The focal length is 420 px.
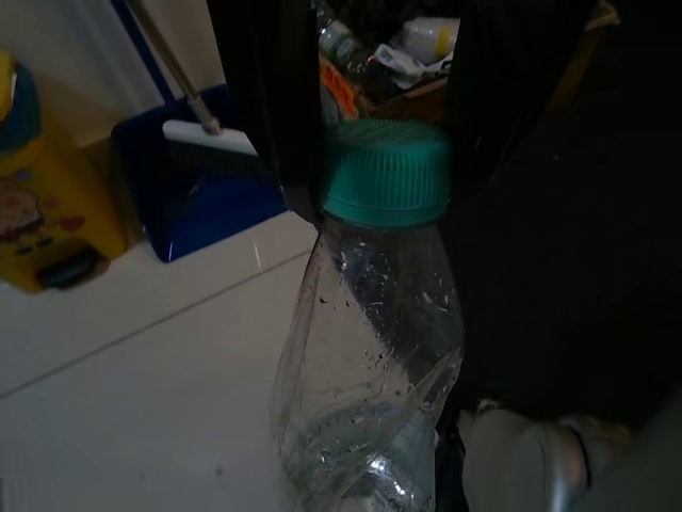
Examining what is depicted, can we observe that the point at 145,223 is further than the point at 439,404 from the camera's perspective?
Yes

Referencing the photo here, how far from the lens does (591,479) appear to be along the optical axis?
0.271 m

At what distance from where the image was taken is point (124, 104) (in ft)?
2.485

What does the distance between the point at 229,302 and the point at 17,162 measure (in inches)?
13.19

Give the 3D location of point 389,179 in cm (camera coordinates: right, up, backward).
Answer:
(0.9, 1.5, -7.6)

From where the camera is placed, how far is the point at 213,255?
0.742 metres

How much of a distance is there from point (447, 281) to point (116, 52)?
792 millimetres

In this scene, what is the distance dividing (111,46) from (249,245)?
0.390 meters

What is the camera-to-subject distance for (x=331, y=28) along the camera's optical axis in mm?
732

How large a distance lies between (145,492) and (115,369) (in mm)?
186

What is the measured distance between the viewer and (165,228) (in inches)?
30.37

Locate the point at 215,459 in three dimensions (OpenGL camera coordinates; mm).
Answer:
(-167, -260, -563)

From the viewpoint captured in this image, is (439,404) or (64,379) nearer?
(439,404)

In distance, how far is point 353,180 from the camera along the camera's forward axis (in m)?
0.079

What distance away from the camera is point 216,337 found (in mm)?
659

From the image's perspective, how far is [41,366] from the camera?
0.644 metres
